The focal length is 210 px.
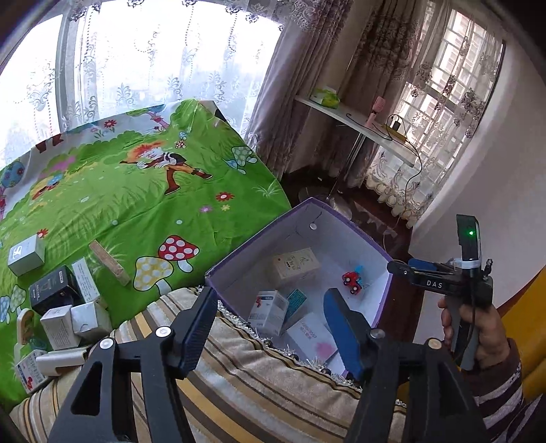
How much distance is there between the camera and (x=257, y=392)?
0.126 meters

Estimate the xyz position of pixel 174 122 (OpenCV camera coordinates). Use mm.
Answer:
(-279, -336, 512)

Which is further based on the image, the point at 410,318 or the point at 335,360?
the point at 410,318

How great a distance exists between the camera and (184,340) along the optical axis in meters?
0.071

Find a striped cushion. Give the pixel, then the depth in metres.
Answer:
[239, 375], 0.139 metres

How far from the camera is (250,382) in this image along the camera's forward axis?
134 millimetres

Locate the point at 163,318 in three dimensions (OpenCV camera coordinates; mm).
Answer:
(-106, 83, 180)

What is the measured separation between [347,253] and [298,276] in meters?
0.150

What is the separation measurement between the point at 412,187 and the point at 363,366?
173.4 cm

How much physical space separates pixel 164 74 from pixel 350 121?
32.77 inches

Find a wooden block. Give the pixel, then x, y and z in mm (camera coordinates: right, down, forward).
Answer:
[109, 262], at (-213, 36, 220)

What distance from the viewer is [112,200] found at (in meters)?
0.322

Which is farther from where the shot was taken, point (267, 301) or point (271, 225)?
point (271, 225)

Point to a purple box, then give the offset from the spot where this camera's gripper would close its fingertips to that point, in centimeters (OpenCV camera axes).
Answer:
(267, 230), offset (-0.3, -4.3, 24.3)

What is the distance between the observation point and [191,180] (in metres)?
0.414

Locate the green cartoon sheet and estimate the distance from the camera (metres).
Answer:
(137, 204), 0.333 metres

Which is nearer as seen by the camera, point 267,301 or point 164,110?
point 267,301

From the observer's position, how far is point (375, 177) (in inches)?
61.94

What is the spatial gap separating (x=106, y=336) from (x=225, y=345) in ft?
0.500

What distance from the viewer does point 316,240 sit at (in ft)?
1.677

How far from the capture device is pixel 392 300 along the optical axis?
42.49 inches
